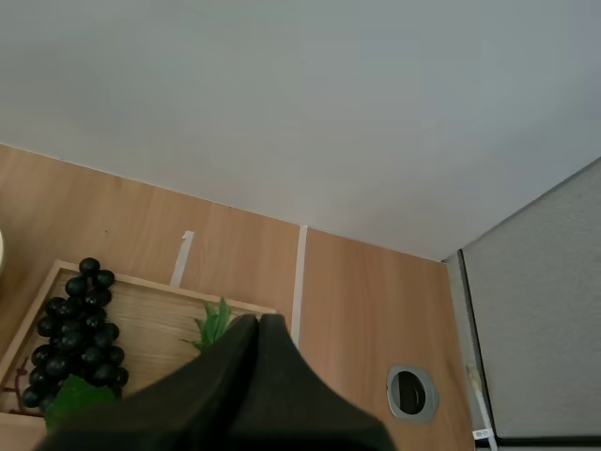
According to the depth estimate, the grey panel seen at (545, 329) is 43.9 cm from the camera.
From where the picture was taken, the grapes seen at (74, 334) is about 34.0 cm away.
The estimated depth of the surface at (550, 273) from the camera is 44.6 cm.
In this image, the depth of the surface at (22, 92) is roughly 39.9 cm.
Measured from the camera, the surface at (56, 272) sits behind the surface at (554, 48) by 8.8 cm.
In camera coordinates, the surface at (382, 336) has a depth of 52.7 cm.
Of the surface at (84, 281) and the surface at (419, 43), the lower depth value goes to the surface at (419, 43).
